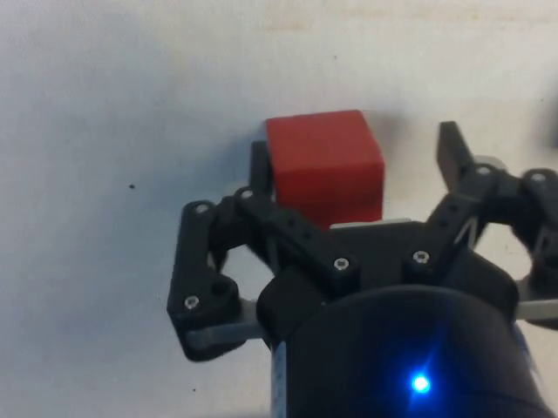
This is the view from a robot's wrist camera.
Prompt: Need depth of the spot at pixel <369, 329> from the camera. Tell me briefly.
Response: It's about 11.3 cm away.

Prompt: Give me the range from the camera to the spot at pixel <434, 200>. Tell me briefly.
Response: That's 30.8 cm.

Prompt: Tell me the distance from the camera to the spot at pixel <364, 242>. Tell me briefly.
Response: 15.2 cm.

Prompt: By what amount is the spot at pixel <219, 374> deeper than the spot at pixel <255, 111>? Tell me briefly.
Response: The gap is 12.3 cm.

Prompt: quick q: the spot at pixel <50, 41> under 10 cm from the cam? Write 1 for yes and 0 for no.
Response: 0

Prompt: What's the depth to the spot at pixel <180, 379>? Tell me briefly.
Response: Approximately 38.8 cm.

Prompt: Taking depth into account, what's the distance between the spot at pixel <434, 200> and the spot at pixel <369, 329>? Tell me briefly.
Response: That's roughly 21.0 cm.

